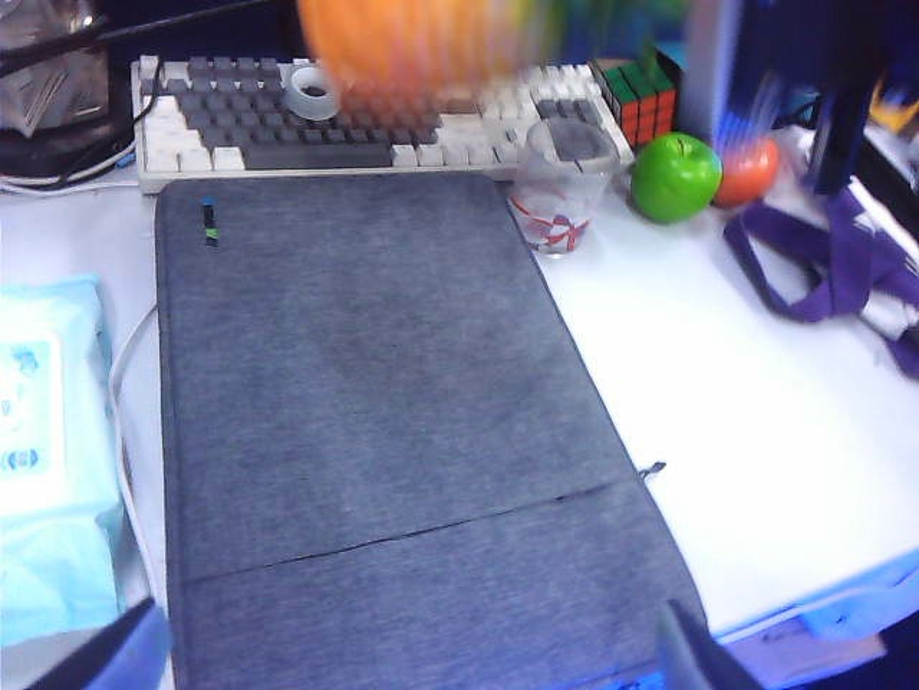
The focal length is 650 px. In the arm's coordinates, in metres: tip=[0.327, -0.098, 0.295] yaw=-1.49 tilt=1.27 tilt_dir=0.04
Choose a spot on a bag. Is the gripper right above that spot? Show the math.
Bag: pixel (389, 433)
Where the gripper would land: below the image
Offset right in the image: about -0.007 m
Offset up in the image: about 0.199 m
Image right, in the arm's axes = (cos(yaw), sin(yaw)) = (cos(-1.49), sin(-1.49)) = (0.081, -0.997)
Image up, in the arm's axes = (-sin(yaw), cos(yaw)) = (0.997, 0.081)
Move = offset right * image right + offset up * image up = -0.007 * (0.081, -0.997) + 0.199 * (0.997, 0.081) = (0.198, 0.023) m
Goal = tip + move = (0.327, -0.098) + (0.198, 0.023) = (0.525, -0.075) m
Distance to move = sqrt(0.198^2 + 0.023^2) = 0.199 m
Lined up (within 0.02 m)? 0.199 >= 0.02, so no
